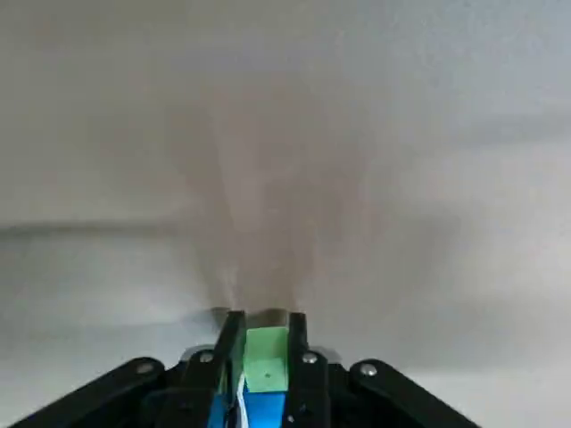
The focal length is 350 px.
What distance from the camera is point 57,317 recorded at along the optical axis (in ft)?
0.54

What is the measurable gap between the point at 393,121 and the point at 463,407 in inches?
6.07

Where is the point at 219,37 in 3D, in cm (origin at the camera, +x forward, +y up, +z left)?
(12.2, 6.5, 2.4)

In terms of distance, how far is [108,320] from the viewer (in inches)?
6.52

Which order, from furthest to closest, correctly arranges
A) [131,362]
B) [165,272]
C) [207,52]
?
[165,272] > [207,52] > [131,362]

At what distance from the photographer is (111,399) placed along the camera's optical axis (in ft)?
0.29

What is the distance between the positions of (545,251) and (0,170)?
23.1 cm

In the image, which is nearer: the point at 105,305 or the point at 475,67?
the point at 475,67

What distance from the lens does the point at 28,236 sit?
0.15m

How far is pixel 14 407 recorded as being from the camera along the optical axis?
18.5 centimetres

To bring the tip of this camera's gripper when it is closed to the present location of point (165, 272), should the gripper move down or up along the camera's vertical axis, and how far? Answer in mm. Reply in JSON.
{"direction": "up", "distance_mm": 26}

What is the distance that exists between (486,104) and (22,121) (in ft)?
0.58

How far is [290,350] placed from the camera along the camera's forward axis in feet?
0.38

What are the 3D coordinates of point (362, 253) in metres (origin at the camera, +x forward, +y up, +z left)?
(0.151, -0.015, -0.033)

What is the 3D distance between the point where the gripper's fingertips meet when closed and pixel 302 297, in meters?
0.02

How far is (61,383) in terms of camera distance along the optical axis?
0.18m

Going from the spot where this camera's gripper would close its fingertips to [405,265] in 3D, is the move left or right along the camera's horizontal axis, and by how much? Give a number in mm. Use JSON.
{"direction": "right", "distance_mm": 60}

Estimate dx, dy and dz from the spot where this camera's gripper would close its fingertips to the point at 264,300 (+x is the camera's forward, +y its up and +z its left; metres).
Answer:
(0.004, 0.013, 0.002)

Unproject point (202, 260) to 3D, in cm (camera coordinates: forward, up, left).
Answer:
(15.4, -1.9, 3.7)

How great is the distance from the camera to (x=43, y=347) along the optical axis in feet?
0.56

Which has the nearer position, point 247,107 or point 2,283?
point 247,107

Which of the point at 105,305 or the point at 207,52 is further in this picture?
the point at 105,305

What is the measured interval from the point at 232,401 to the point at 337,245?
7.3cm

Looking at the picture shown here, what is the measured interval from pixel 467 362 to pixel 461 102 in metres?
0.12

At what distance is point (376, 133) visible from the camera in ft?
0.43

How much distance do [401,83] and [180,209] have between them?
100 millimetres

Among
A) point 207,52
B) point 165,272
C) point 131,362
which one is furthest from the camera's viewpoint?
point 165,272
